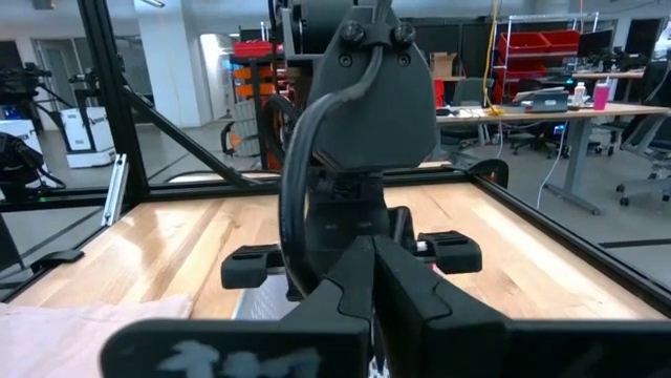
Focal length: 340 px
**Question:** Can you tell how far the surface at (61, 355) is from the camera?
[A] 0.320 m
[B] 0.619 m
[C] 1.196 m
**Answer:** A

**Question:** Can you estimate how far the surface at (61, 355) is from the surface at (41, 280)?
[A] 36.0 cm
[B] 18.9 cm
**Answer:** B

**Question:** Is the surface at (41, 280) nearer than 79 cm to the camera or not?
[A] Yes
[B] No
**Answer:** A

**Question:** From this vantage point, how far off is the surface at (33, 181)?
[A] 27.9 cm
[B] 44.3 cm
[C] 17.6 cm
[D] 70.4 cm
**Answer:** D

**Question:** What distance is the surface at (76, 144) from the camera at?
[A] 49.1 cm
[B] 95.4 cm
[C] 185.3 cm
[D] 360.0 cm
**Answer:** D

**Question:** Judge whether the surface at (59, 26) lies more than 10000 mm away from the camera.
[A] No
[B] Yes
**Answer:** A

